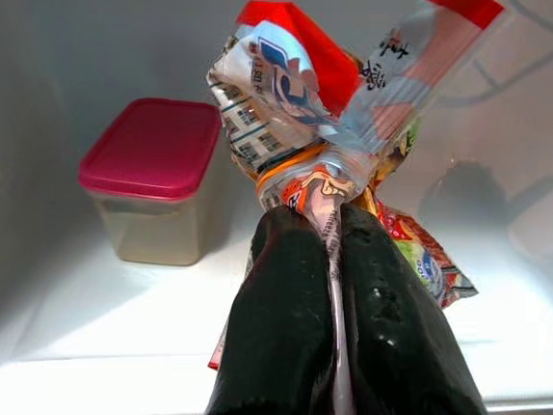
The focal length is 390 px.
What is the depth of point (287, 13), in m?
0.085
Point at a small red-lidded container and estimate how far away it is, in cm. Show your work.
Pixel: (158, 178)
Endpoints: (78, 170), (209, 188)
Size in pixels = √((209 - 78)² + (188 - 170)²) = 132 px
Physical size ≈ 6.4 cm
Distance from the camera = focal length × physical size / size in pixels = 390 × 6.4 / 132 = 18.9 cm
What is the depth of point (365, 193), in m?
0.094
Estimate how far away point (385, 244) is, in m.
0.071
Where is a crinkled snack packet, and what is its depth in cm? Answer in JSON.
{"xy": [311, 96], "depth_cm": 8.8}
